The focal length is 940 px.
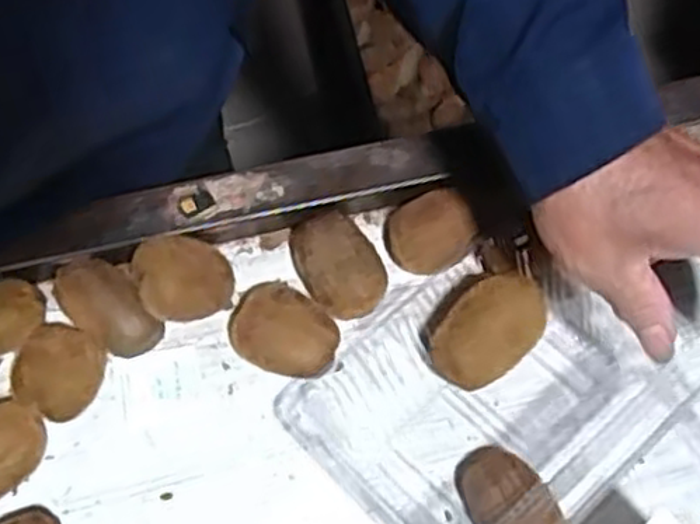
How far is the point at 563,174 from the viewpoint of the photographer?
395 mm

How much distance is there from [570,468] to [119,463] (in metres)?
0.24

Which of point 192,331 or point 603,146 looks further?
point 192,331

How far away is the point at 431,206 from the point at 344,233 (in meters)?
0.05

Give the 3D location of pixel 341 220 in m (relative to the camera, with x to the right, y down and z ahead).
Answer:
(-0.005, -0.023, 0.514)

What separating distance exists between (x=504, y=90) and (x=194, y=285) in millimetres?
191

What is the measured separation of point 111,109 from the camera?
37.4cm

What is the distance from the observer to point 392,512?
0.49 m

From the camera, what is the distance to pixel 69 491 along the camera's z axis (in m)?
0.49

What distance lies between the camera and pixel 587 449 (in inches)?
20.15

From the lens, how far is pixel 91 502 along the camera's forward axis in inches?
19.40

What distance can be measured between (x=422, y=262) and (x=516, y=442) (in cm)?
11.1

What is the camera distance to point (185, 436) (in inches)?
19.85

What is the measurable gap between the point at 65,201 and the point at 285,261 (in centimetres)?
12.7

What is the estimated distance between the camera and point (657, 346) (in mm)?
428

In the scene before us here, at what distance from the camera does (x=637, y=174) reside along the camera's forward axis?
0.39 metres

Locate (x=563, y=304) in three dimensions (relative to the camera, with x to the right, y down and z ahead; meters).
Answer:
(0.120, 0.024, 0.527)

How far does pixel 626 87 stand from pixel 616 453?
0.21 m

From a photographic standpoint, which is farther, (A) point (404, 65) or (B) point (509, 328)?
(A) point (404, 65)

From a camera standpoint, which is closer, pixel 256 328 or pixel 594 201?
pixel 594 201

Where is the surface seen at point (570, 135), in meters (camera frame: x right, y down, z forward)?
(0.093, -0.054, 0.394)

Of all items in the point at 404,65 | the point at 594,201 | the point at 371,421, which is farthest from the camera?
the point at 404,65

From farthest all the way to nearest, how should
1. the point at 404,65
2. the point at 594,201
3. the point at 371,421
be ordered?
the point at 404,65
the point at 371,421
the point at 594,201
